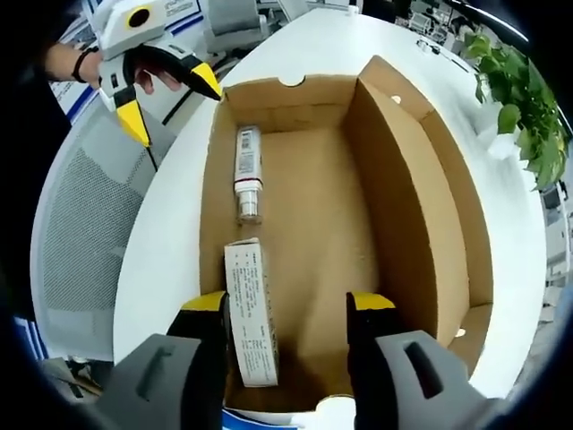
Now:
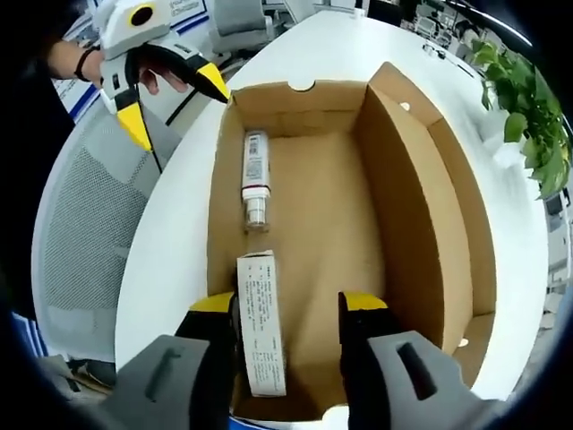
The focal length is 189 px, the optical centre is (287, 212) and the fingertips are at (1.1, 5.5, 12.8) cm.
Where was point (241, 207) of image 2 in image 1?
[233, 200]
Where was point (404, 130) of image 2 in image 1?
[394, 122]
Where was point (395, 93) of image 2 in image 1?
[385, 86]
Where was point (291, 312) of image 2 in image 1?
[284, 303]
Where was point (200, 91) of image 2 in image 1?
[196, 91]
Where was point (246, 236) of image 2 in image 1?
[240, 229]
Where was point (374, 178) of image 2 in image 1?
[365, 171]
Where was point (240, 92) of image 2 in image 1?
[232, 89]
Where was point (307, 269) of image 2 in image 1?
[300, 261]
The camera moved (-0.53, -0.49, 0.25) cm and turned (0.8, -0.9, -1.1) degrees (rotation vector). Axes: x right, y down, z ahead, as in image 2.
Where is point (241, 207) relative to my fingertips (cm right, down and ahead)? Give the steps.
In image 1: (233, 200)
Lens distortion: small
Corrected for the turn = (233, 200) rotated by (-0.8, 0.9, 1.1) degrees = (236, 202)
Shift in x = 236 - 241 = -5 px, too small to triangulate
Depth by eye ≈ 18.5 cm
Right of the camera = (x - centre x) · depth / focal length = (241 - 287) · 18.5 / 189 = -4.5 cm
Down from the camera = (y - centre y) · depth / focal length = (207 - 212) · 18.5 / 189 = -0.5 cm
From the fingertips = (right, down, depth) - fingertips = (-4.5, -0.5, 18.5) - (1.1, 5.5, 12.8) = (-5.6, -6.0, 5.7) cm
Is that point where the fingertips would close? no
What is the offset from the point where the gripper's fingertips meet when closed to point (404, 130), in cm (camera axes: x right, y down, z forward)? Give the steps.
In image 1: (394, 122)
Lens distortion: too large to triangulate
Depth by eye ≈ 14.3 cm
Right of the camera ≈ 11.2 cm
Down from the camera ≈ -7.8 cm
From the fingertips = (right, down, depth) - fingertips = (11.2, -7.8, 14.3) - (1.1, 5.5, 12.8) = (10.1, -13.3, 1.5) cm
Is that point where the fingertips would close? no
